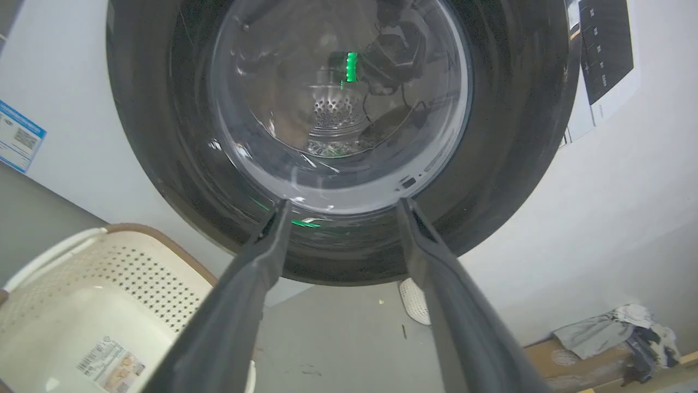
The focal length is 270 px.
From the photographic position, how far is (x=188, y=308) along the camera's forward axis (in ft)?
1.473

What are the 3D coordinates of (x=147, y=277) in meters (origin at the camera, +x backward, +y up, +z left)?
(-0.425, -0.142, 0.327)

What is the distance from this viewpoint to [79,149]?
14.70 inches

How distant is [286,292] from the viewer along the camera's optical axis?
2.027 ft

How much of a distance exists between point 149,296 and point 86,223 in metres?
0.175

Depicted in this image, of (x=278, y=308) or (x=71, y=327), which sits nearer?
(x=71, y=327)

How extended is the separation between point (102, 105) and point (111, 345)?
1.187ft

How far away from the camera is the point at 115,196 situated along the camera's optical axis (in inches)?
16.64

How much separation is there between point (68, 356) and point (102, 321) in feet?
0.199

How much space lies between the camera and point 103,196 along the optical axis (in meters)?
0.422

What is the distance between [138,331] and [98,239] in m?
0.205

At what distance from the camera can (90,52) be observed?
30.2 centimetres

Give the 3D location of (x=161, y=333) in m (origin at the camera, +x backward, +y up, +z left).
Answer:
(-0.456, -0.253, 0.329)

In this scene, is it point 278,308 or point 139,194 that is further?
point 278,308

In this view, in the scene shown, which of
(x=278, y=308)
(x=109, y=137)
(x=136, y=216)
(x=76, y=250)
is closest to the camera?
(x=76, y=250)

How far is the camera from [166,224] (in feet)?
1.507

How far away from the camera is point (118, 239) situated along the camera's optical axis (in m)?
0.355
